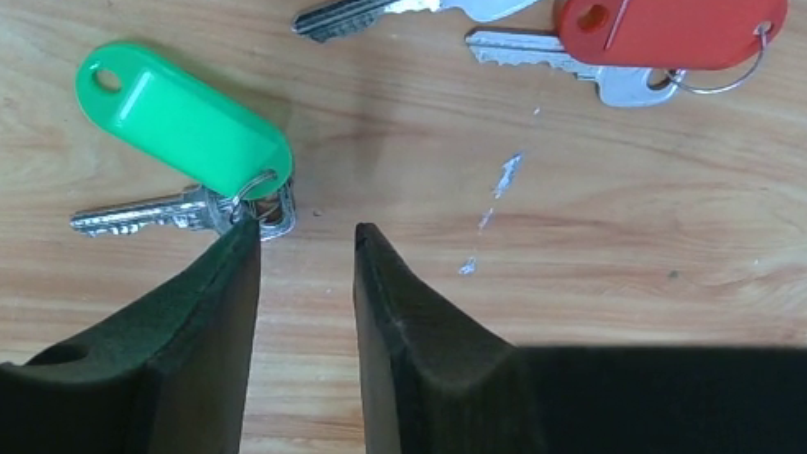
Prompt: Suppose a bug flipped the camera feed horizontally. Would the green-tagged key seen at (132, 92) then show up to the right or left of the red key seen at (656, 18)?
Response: right

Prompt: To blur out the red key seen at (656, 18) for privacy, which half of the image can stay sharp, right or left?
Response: left

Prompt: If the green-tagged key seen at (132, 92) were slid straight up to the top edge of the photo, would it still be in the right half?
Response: no

